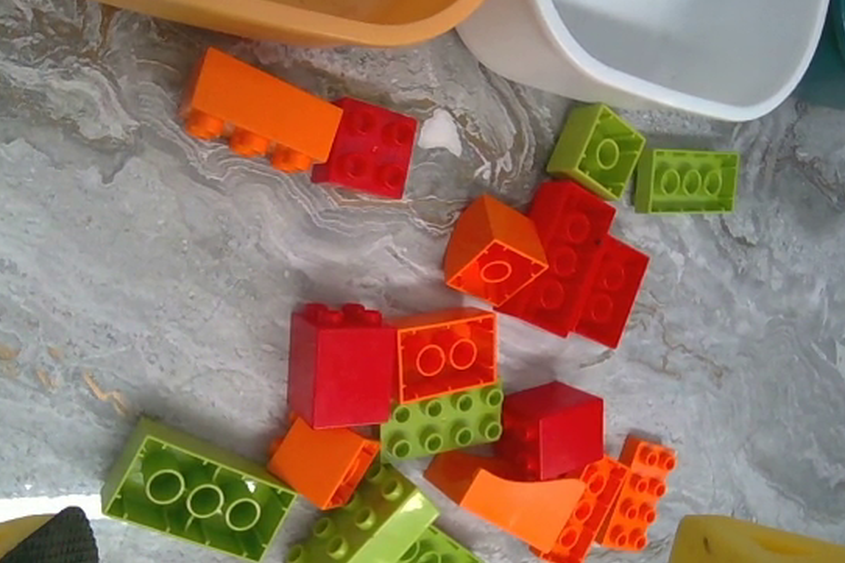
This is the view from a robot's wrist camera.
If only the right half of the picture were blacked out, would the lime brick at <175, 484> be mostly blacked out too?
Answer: no
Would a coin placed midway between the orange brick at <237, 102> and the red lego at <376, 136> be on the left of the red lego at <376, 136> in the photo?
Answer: yes
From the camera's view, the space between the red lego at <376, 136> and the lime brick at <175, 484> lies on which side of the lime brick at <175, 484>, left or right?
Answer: right
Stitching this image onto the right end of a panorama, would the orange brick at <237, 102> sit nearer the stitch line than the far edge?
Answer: yes
